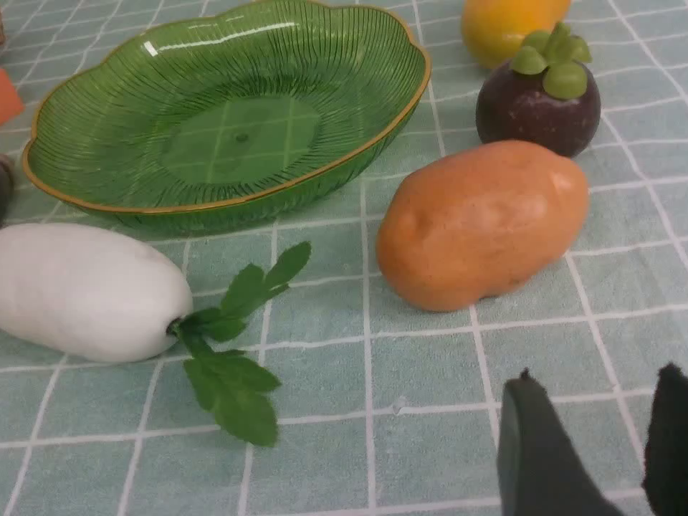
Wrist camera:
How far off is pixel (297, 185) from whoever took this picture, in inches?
about 12.8 inches
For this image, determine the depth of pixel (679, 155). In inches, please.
about 13.5 inches
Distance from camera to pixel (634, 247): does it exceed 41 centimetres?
no
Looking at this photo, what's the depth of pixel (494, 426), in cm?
about 24.6 centimetres
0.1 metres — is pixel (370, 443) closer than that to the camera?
no
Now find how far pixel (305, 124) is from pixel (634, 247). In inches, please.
about 8.8 inches
